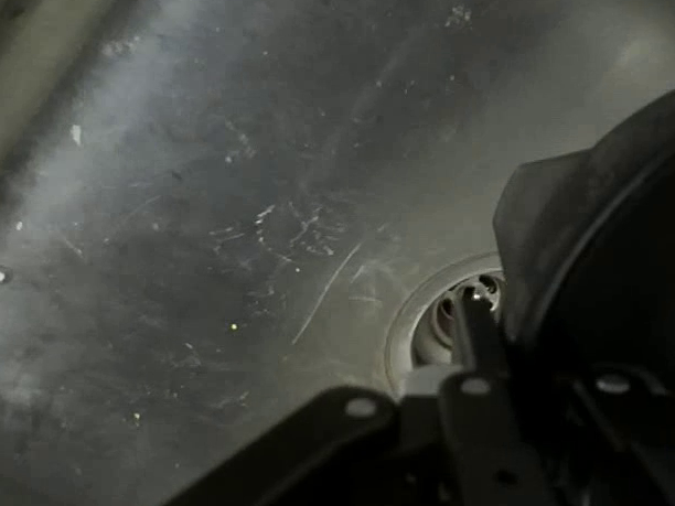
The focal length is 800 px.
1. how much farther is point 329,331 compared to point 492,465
~30.8 cm
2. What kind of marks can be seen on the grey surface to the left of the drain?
Pale scratches and small specks
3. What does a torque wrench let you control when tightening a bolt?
It lets you control how much twisting force is applied to the bolt.
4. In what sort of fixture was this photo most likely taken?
A metal sink
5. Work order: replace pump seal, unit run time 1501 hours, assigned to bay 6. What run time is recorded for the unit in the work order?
1501 hours
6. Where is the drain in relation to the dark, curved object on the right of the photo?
The drain is next to the dark, curved object and partly hidden by it.
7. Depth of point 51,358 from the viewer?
~38.6 cm
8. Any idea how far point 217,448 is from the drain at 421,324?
~12.7 cm
